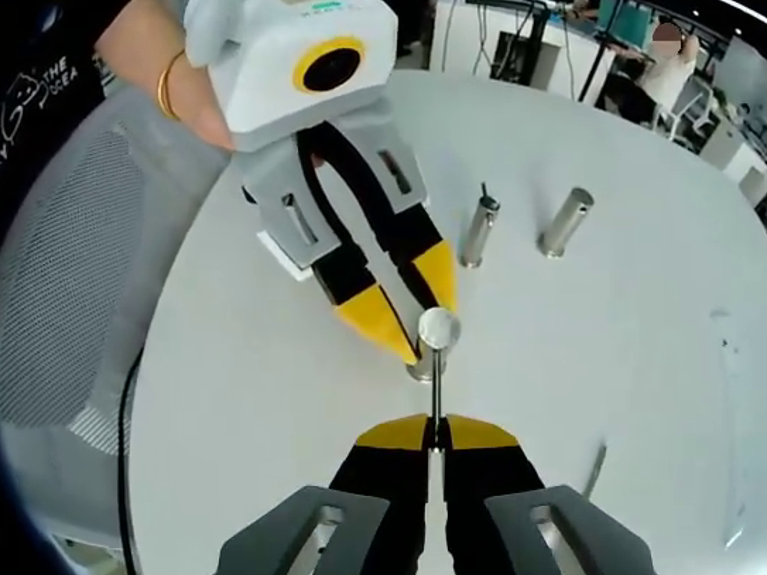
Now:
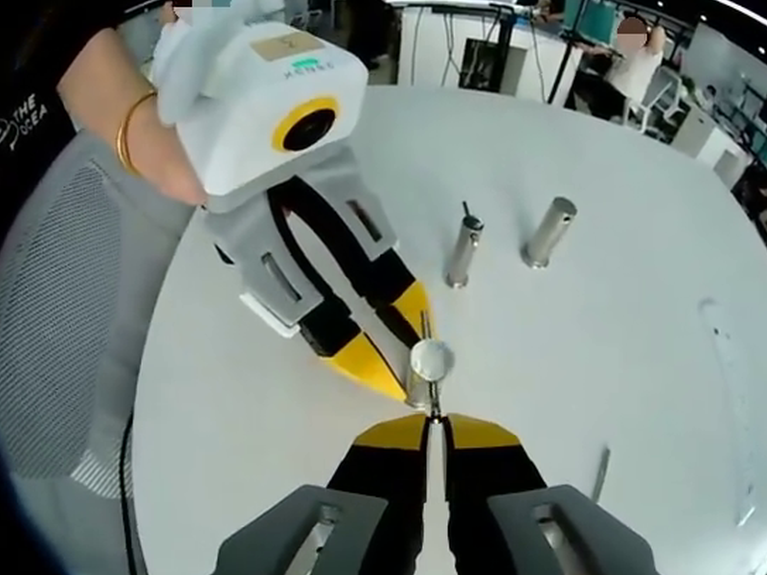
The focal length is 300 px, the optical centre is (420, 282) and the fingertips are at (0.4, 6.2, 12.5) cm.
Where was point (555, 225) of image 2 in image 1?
[572, 216]
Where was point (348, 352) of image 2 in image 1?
[359, 302]
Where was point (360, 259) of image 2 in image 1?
[385, 210]
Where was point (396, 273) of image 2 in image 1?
[421, 229]
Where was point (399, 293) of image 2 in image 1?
[421, 250]
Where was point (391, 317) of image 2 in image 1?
[411, 276]
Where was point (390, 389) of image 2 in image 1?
[400, 348]
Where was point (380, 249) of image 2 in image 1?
[407, 202]
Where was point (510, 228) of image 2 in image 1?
[528, 217]
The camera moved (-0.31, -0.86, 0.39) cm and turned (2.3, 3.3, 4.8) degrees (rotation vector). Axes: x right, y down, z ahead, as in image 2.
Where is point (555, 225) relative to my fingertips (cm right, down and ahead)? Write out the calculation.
In image 1: (572, 216)
Lens distortion: too large to triangulate
Depth ≈ 20.2 cm
Right of the camera ≈ 10.0 cm
Down from the camera ≈ -4.2 cm
From the fingertips = (right, down, depth) − fingertips = (10.0, -4.2, 20.2) − (0.4, 6.2, 12.5) = (9.6, -10.4, 7.7) cm
Between the fingers? no
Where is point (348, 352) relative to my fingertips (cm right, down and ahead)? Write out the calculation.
In image 1: (359, 302)
Lens distortion: too large to triangulate
Depth ≈ 13.1 cm
Right of the camera ≈ -3.3 cm
Down from the camera ≈ 3.2 cm
From the fingertips = (right, down, depth) − fingertips = (-3.3, 3.2, 13.1) − (0.4, 6.2, 12.5) = (-3.7, -3.0, 0.6) cm
Between the fingers? no
